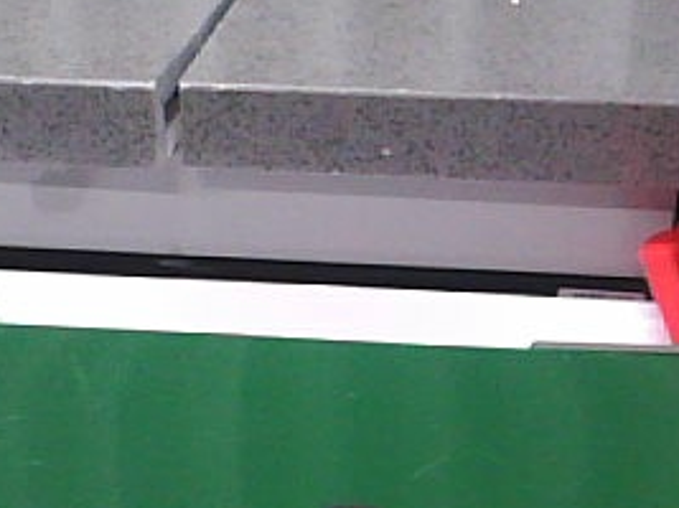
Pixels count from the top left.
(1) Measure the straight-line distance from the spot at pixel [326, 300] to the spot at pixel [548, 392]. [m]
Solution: About 0.211 metres.
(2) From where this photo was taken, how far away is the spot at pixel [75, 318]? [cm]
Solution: About 54.1 centimetres.
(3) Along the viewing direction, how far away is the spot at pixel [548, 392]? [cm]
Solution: About 35.9 centimetres.
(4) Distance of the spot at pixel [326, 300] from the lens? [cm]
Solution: About 55.9 centimetres.
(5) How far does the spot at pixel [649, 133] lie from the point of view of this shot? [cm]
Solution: About 52.0 centimetres.
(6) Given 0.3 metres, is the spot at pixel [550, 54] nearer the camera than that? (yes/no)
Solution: No.
